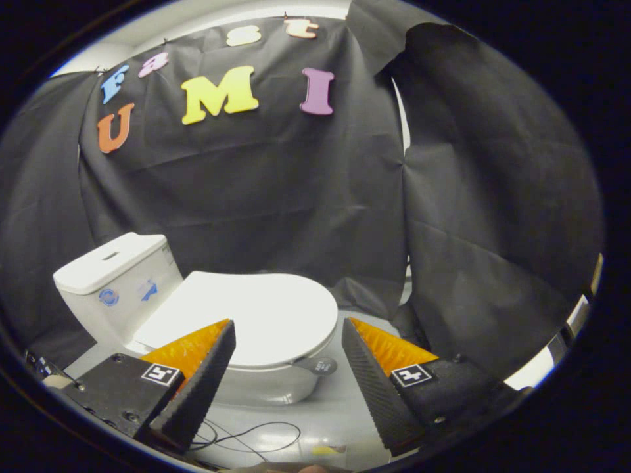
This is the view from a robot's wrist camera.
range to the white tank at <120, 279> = 31.3 centimetres
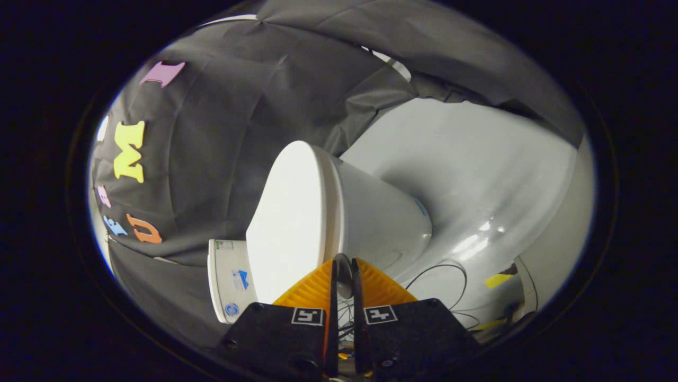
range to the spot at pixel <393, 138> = 66.8 centimetres
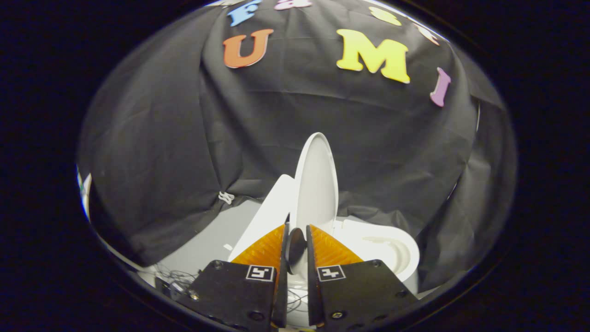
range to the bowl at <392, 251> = 47.9 centimetres
